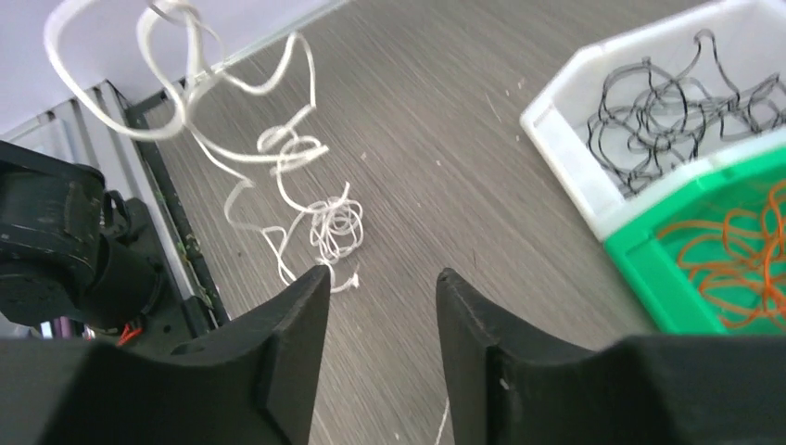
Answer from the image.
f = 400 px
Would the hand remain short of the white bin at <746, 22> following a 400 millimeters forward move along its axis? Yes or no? no
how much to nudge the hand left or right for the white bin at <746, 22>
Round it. 26 centimeters right
